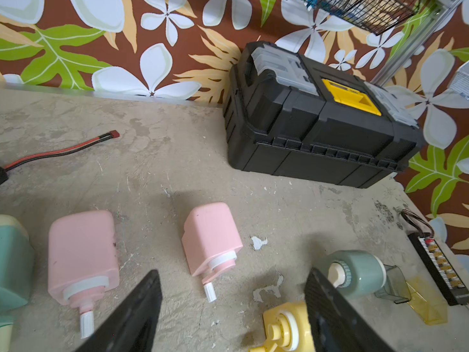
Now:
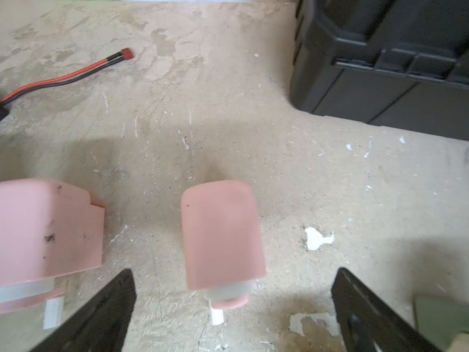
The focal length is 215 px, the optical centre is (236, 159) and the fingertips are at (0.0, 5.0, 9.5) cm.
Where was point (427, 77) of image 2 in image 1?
[293, 149]
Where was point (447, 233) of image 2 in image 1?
[320, 229]
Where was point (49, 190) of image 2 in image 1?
[111, 215]
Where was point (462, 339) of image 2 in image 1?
[333, 265]
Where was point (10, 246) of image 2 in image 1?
[93, 250]
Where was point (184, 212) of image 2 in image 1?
[196, 220]
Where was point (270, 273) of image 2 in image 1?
[236, 268]
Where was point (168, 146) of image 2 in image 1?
[155, 196]
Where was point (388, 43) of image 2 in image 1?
[275, 134]
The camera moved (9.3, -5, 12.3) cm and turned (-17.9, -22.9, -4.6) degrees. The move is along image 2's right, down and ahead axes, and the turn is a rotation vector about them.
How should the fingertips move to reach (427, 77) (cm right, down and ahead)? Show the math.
Same point in image 1: (293, 149)
Lens distortion: small, but non-square pixels can throw off triangulation
Depth ≈ 17.0 cm
Right of the camera ≈ 15.1 cm
Down from the camera ≈ -6.1 cm
Offset = (right, down, depth) − fingertips = (15.1, -6.1, 17.0) − (0.0, 5.0, 9.5) = (15.1, -11.1, 7.5) cm
Would closing now pinch that exact spot? no
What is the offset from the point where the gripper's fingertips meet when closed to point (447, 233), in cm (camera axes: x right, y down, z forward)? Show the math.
Same point in image 1: (320, 229)
Lens distortion: small, but non-square pixels can throw off triangulation
Depth ≈ 23.3 cm
Right of the camera ≈ 22.9 cm
Down from the camera ≈ 7.6 cm
Offset = (right, down, depth) − fingertips = (22.9, 7.6, 23.3) − (0.0, 5.0, 9.5) = (22.9, 2.6, 13.8) cm
Would closing now pinch that exact spot? no
